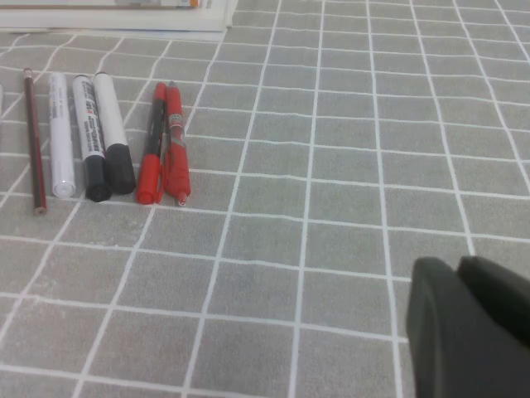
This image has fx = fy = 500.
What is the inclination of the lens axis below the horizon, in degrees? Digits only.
42
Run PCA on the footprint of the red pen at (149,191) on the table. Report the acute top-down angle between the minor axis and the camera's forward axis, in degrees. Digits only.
86
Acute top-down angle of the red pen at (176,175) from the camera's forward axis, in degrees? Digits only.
11
